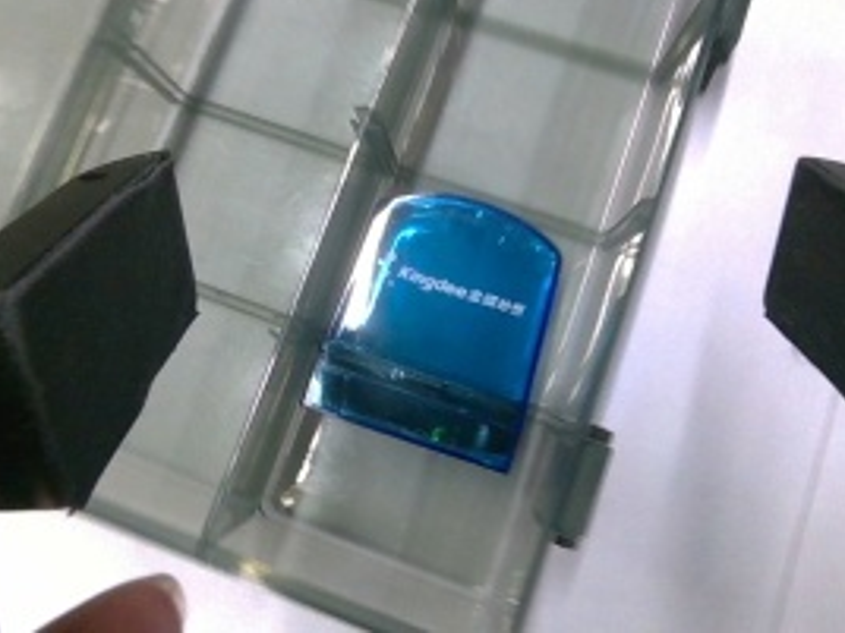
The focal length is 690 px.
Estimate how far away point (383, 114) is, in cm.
18.1
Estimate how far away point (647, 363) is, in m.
0.178
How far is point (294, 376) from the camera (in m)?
0.178
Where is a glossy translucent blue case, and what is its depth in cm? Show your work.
Location: (442, 332)
Edge pixels: (405, 438), (484, 202)
Size in the image = √((484 − 405)² + (438 − 202)²) = 249 px
Actual size ≈ 5.8 cm
Depth = focal length × actual size ÷ size in the image = 690 × 5.8 ÷ 249 = 16.1 cm
